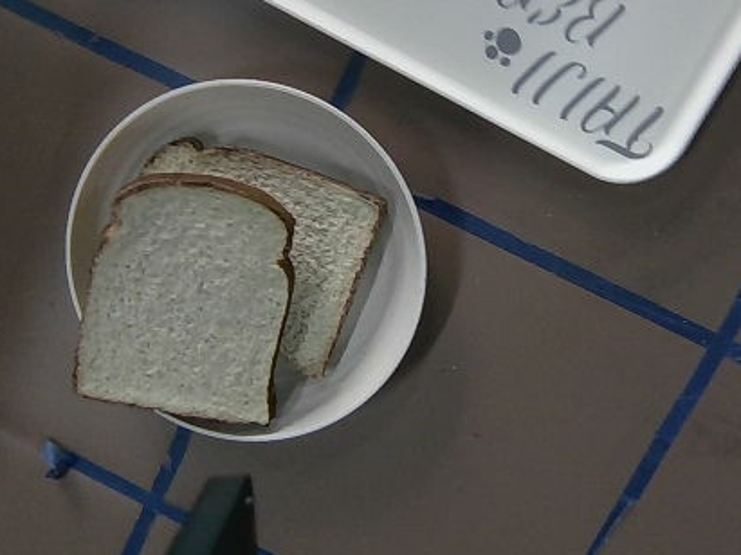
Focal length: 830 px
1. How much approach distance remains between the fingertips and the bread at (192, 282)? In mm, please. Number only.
274
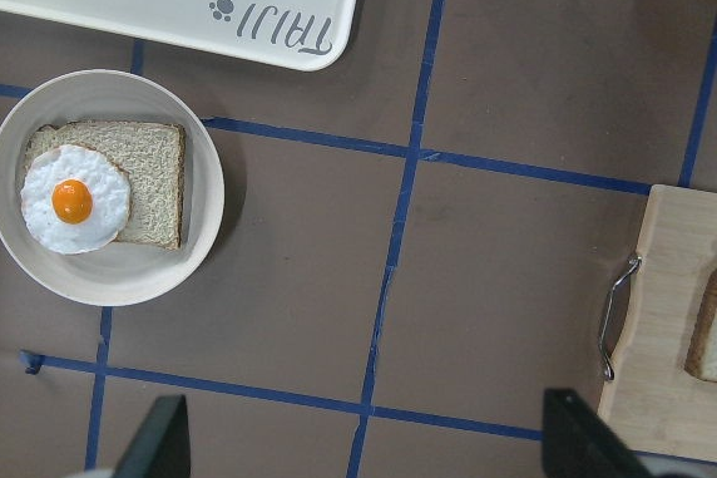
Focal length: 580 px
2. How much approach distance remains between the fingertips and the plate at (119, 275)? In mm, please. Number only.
351
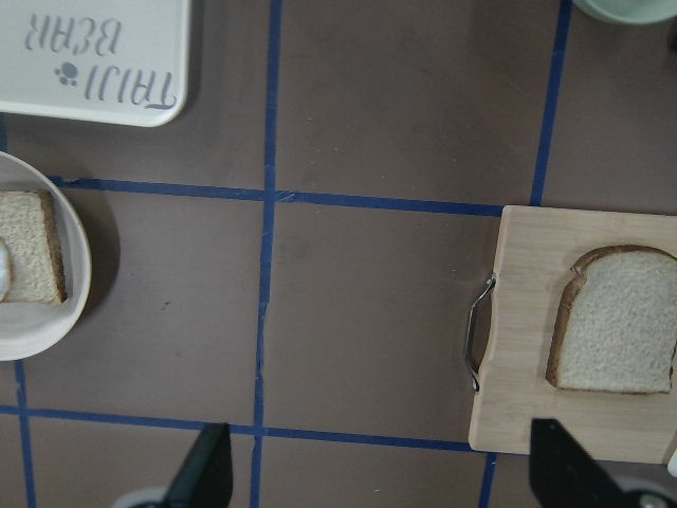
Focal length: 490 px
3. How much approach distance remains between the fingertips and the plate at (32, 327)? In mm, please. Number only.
311
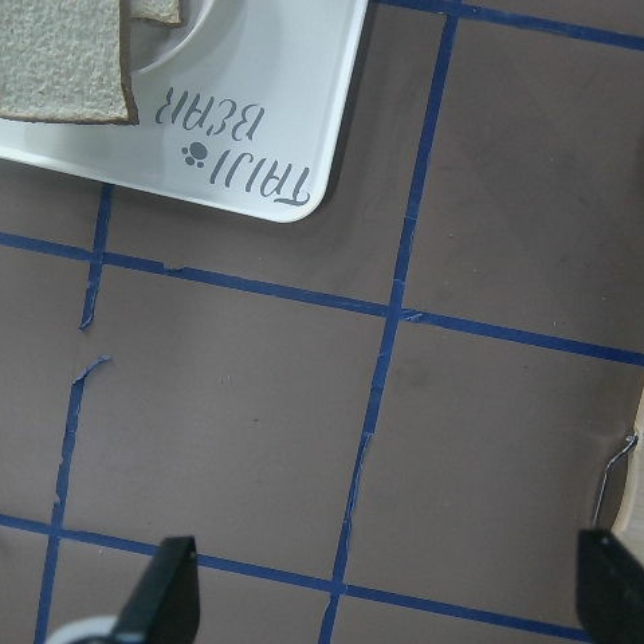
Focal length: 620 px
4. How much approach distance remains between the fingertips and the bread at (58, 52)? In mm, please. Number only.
286
